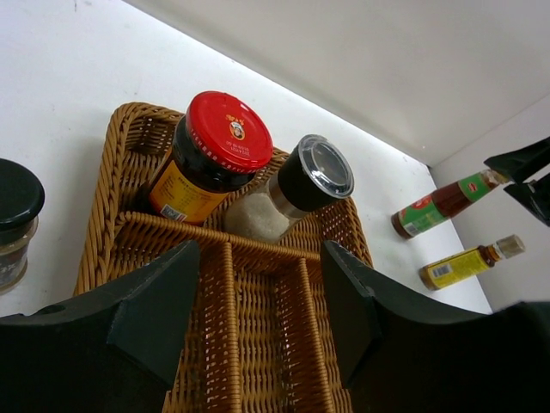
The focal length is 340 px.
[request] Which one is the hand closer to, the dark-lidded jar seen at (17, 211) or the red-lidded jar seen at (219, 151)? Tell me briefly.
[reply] Should be the red-lidded jar.
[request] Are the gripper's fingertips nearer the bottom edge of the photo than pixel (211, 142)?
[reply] Yes.
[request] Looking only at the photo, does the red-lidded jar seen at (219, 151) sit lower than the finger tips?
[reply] No.
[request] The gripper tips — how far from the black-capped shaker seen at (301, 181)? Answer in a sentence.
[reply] The fingertips are 133 millimeters from the black-capped shaker seen at (301, 181).
